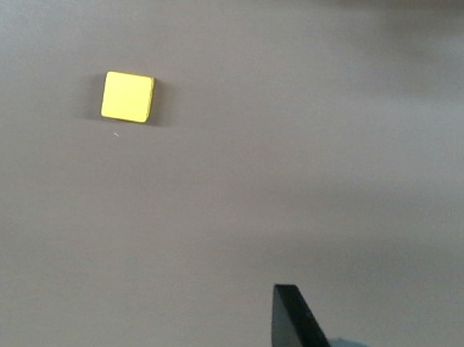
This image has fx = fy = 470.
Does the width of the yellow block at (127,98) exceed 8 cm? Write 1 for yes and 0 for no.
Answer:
0
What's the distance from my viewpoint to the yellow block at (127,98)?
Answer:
51.5 cm.
